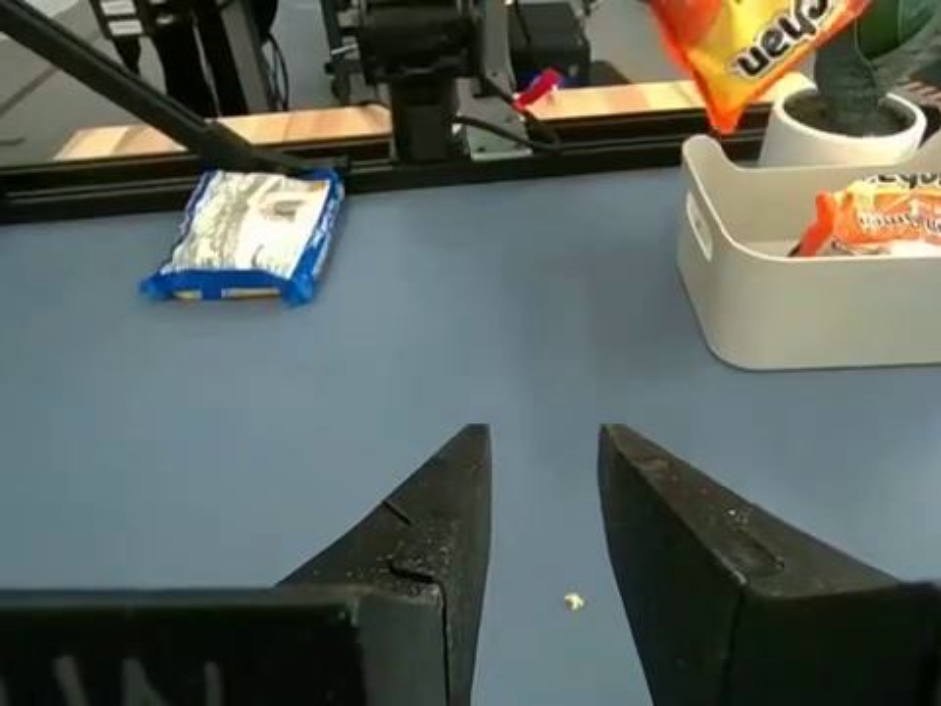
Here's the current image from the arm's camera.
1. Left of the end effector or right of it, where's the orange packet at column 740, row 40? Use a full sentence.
The orange packet at column 740, row 40 lies to the gripper's right.
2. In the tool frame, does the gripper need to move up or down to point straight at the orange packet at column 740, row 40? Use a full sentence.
For pointing at the orange packet at column 740, row 40, the required vertical shift in the gripper frame is up.
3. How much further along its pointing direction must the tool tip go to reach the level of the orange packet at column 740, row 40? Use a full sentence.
Depth-wise, along the approach, the orange packet at column 740, row 40 lies in front of the fingers by 0.201 meters.
